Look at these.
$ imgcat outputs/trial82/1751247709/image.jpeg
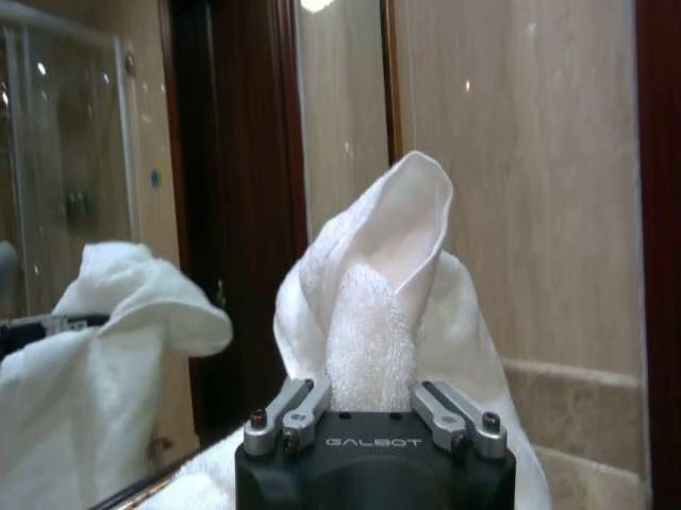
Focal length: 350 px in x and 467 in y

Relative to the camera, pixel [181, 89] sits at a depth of 136.4 cm.
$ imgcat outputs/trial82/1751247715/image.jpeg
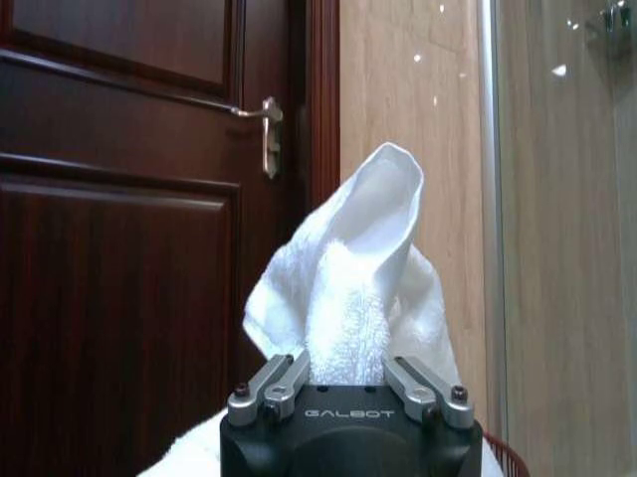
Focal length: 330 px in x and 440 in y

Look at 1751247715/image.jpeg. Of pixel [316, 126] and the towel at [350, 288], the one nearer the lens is the towel at [350, 288].
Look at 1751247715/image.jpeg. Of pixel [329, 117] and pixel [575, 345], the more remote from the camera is pixel [575, 345].
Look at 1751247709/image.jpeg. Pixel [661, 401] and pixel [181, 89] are 155.1 cm apart.
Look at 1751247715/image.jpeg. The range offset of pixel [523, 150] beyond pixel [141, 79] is 38.1 cm.
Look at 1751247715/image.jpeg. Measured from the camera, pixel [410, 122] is 82.6 cm away.
